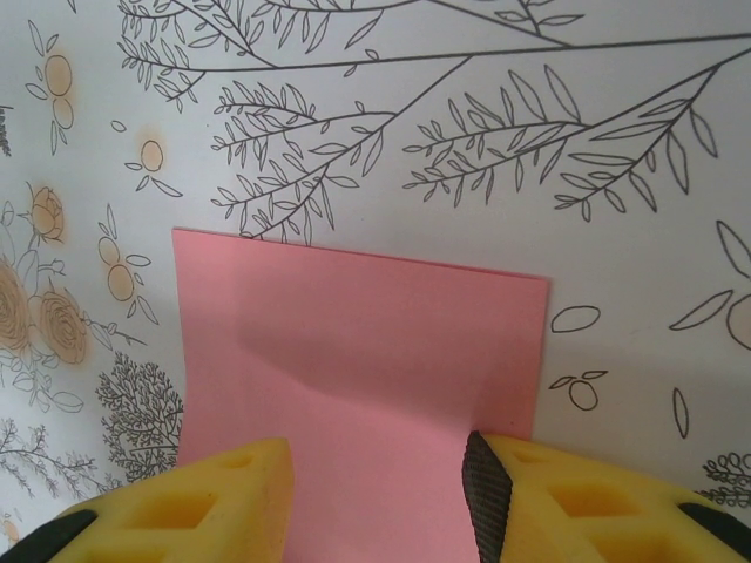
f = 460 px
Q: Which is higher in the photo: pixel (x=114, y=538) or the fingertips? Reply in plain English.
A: The fingertips are higher in the photo.
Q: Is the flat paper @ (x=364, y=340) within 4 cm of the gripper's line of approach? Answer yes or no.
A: yes
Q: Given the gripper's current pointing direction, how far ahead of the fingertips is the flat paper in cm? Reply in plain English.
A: The flat paper is 1.5 cm ahead.
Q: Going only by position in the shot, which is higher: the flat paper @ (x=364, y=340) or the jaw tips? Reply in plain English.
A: In the shot, the flat paper @ (x=364, y=340) appears higher than the jaw tips.
